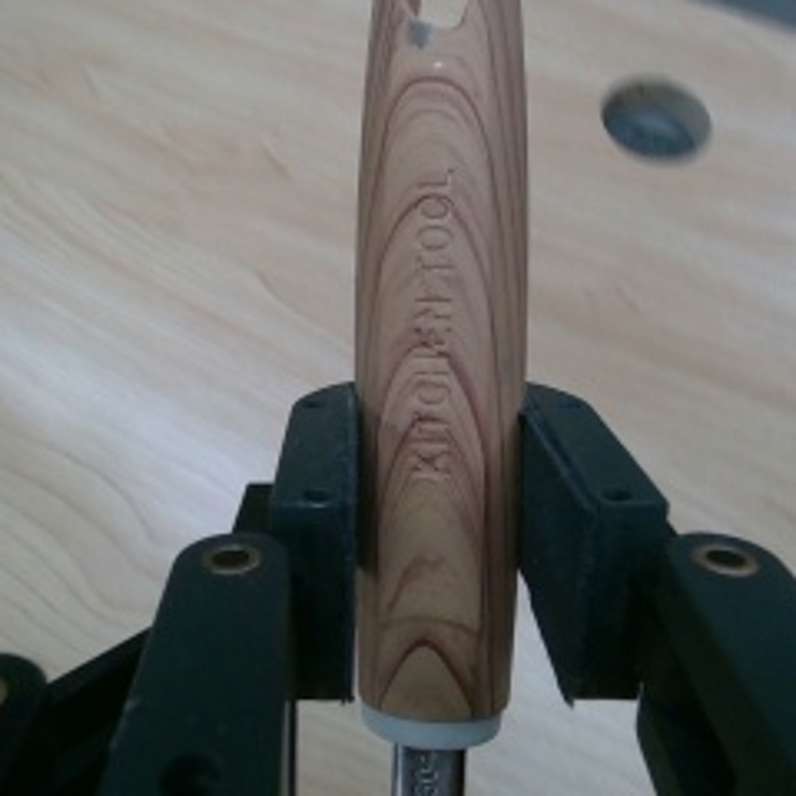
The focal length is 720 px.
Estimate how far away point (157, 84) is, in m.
0.329
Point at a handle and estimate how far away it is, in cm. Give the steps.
Location: (439, 247)
Opposite edges: (356, 374), (522, 374)
Size in pixels = 522 - 356 = 166 px
Actual size ≈ 2.1 cm
Depth = focal length · actual size / size in pixels = 720 · 2.1 / 166 = 9.1 cm
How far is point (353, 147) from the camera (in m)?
0.316
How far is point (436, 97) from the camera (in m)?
0.089
